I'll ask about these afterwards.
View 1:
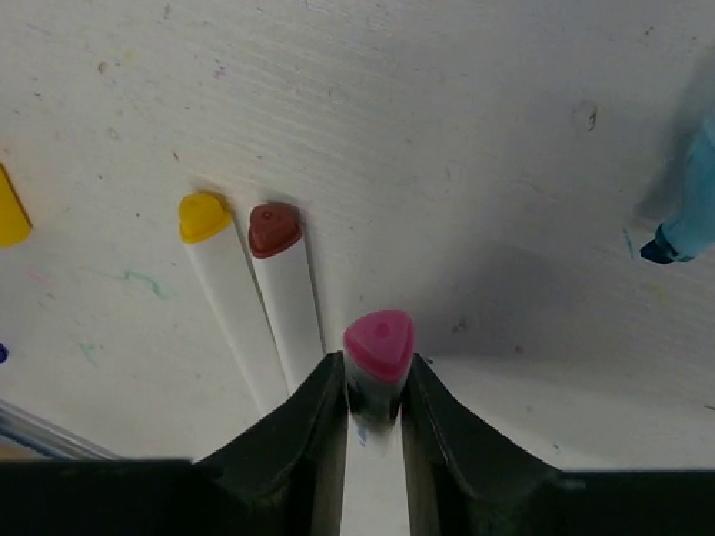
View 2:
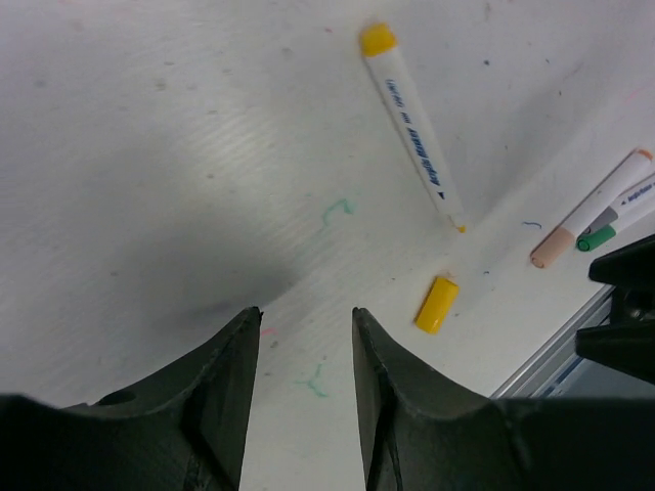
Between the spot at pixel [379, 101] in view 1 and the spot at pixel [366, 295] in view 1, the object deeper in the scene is the spot at pixel [366, 295] in view 1.
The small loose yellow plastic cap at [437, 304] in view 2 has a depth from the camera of nine inches.
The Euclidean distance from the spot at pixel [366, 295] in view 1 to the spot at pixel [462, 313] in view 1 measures one inch.
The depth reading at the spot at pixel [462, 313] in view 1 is five inches.
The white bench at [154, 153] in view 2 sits five inches from the camera.
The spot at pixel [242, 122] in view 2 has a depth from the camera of five inches.
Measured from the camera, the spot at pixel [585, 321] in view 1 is five inches away.
